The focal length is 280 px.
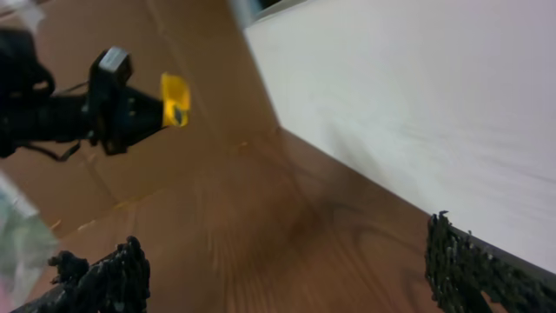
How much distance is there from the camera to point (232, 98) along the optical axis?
0.941 metres

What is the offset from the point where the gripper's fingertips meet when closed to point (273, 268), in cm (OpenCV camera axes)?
(-0.3, 15.4, 37.4)

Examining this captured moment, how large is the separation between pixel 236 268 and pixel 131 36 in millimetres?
705

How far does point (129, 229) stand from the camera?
76.2 cm

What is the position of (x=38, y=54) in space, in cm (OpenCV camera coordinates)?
(-63.0, -26.8, 74.3)

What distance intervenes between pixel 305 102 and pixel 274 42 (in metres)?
0.174

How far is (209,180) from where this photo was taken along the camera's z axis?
0.846 m

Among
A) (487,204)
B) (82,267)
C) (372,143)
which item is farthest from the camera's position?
(372,143)

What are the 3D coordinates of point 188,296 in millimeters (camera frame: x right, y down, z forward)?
(-148, 243, 480)

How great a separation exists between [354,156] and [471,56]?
344 millimetres

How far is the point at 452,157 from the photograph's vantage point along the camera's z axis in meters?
0.350

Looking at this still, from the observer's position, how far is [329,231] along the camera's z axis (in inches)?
19.45

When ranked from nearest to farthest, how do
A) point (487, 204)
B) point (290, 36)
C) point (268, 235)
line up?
point (487, 204)
point (268, 235)
point (290, 36)

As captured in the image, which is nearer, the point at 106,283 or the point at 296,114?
the point at 106,283

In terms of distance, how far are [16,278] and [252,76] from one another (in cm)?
99.4

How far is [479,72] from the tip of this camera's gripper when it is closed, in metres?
0.288

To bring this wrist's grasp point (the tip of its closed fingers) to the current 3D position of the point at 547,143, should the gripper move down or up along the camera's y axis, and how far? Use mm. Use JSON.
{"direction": "up", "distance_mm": 44}

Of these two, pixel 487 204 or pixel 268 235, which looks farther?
pixel 268 235

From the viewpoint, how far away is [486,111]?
0.924 ft

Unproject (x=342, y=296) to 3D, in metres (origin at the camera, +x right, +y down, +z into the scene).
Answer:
(0.092, 0.193, 0.381)

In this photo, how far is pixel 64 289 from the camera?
0.214 ft

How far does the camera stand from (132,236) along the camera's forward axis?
28.48 inches

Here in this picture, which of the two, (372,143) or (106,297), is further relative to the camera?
(372,143)

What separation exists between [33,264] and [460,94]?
47.86 inches

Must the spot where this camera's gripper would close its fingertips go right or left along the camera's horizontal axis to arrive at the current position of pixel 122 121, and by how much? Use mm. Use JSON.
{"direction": "left", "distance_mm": 183}

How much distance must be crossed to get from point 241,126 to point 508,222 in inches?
30.84

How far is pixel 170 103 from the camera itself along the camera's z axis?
329 mm
